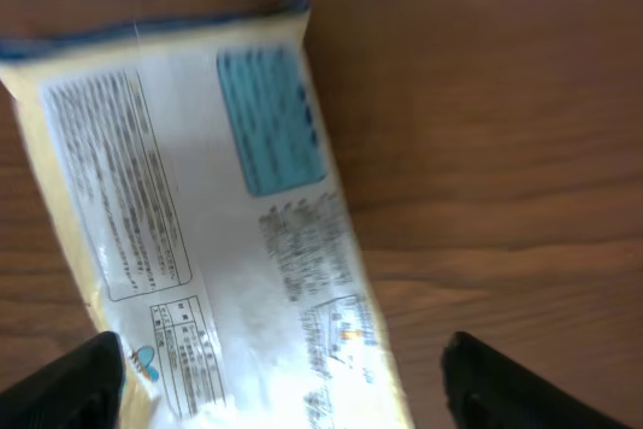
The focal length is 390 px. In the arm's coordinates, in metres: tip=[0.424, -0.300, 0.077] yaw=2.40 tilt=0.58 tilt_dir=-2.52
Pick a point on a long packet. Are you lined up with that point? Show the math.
Long packet: pixel (169, 109)
Spot straight below the gripper: (258, 322)
Gap right in the picture ≈ -0.035 m
Gap up in the picture ≈ 0.079 m
Picture right, in the arm's axes = (cos(yaw), sin(yaw)) = (cos(2.40), sin(2.40)) = (-0.737, 0.675)
Picture up, in the arm's axes = (-sin(yaw), cos(yaw)) = (-0.675, -0.737)
Move = gap right * picture right + gap up * picture up = -0.035 * (-0.737, 0.675) + 0.079 * (-0.675, -0.737) = (-0.028, -0.082) m
Target = tip + move = (0.424, -0.300) + (-0.028, -0.082) = (0.396, -0.382) m
Length of the move = sqrt((-0.028)^2 + (-0.082)^2) = 0.087 m
Lined up (within 0.02 m)? 0.087 >= 0.02, so no
